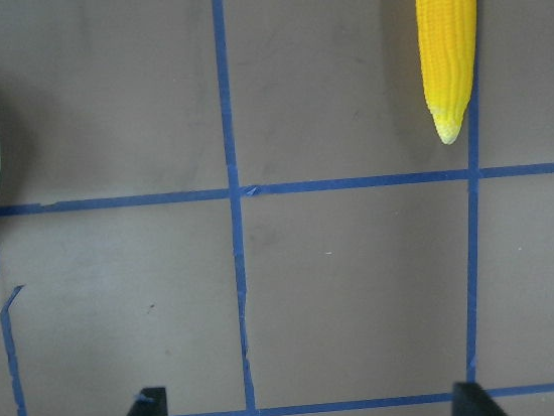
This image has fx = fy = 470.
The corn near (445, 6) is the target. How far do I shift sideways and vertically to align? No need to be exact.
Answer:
right: 5 inches, up: 9 inches
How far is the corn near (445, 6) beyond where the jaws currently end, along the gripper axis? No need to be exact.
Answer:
10 inches
